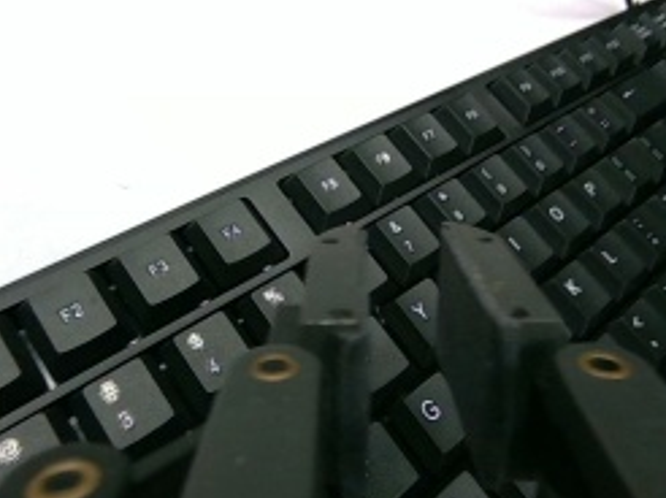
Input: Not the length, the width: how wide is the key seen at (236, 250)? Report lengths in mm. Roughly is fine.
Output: 16 mm
